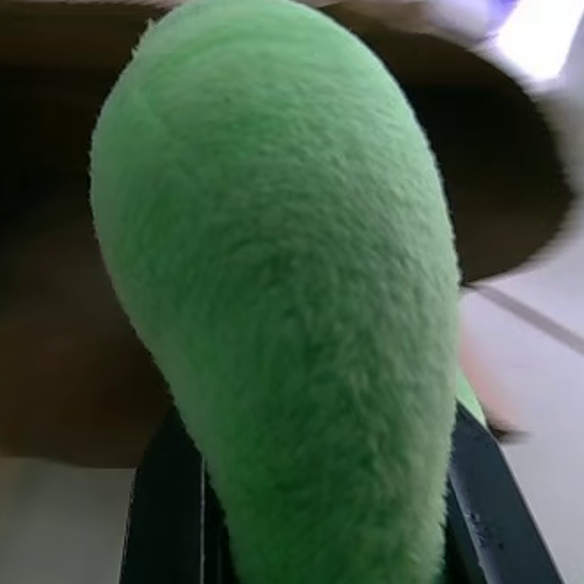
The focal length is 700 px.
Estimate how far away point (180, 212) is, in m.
0.06
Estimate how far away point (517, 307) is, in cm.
27.8
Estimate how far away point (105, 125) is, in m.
0.07
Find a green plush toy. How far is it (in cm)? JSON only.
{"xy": [270, 205], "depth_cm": 5.7}
